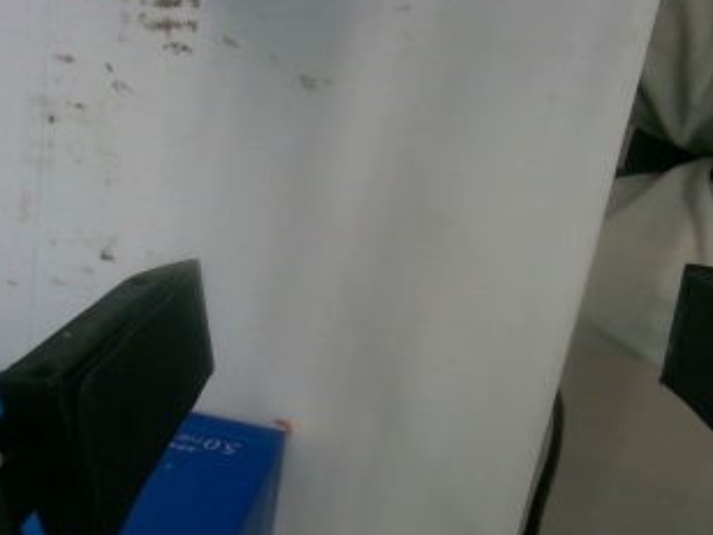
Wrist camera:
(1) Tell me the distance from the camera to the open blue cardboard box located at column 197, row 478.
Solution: In camera coordinates, the open blue cardboard box located at column 197, row 478 has a depth of 0.238 m.
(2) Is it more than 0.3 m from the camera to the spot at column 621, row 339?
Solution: Yep.
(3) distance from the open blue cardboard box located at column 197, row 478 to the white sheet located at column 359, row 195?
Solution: Straight-line distance, the open blue cardboard box located at column 197, row 478 to the white sheet located at column 359, row 195: 0.157 m.
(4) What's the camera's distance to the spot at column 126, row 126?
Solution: The spot at column 126, row 126 sits 0.265 m from the camera.
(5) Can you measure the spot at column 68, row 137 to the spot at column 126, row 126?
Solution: The straight-line distance between the spot at column 68, row 137 and the spot at column 126, row 126 is 0.032 m.
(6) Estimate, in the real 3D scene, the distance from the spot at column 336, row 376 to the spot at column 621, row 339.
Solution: The distance separating the spot at column 336, row 376 and the spot at column 621, row 339 is roughly 0.246 m.
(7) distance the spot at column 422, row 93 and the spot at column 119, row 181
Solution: The spot at column 422, row 93 and the spot at column 119, row 181 sit about 0.165 m from each other.
